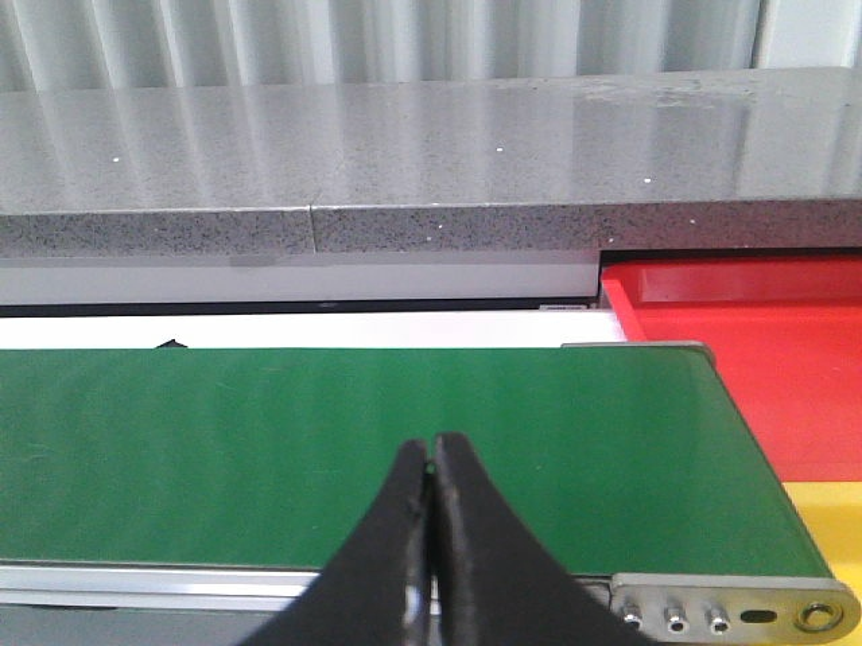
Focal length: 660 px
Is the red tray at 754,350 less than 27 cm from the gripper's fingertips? no
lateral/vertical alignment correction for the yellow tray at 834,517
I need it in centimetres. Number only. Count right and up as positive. [18.1, -12.6]
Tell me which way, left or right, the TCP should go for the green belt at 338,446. left
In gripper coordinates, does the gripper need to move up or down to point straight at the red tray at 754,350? down
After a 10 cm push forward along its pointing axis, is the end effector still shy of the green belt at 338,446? yes
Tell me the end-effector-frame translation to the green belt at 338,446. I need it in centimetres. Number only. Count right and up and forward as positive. [-4.3, -8.9, 15.5]
